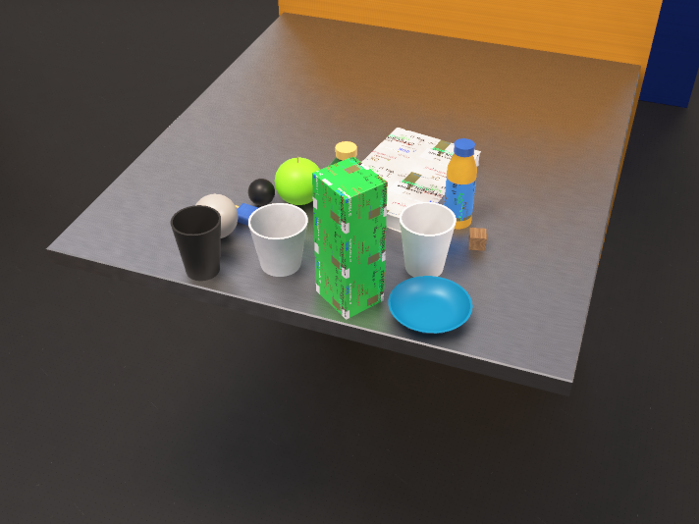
Input: Find the distance between the cup located at (279, 250) and the camera.
Output: That's 3.9 feet.
Input: Could you estimate how far pixel (408, 174) is from the camera?
Output: Maybe 4.5 feet.
Input: I'd like the distance from the camera to the bottle located at (461, 183).
Output: I'd estimate 4.1 feet.
Input: Assess if pixel (608, 269) is at a larger distance from the camera than the bowl located at (430, 304). (Y/N)
Output: Y.
Input: Camera distance of the box located at (349, 235)?
Output: Roughly 3.5 feet from the viewpoint.
Input: Taking depth into account, what's the distance between the bowl located at (430, 304) and pixel (408, 174)?
Output: That's roughly 0.9 feet.
Input: Which object lies further away from the lens, pixel (296, 506) or pixel (293, 262)?
Output: Pixel (296, 506), by depth.
Input: How much distance separates the camera from pixel (382, 200)?
Output: 3.5 feet, roughly.
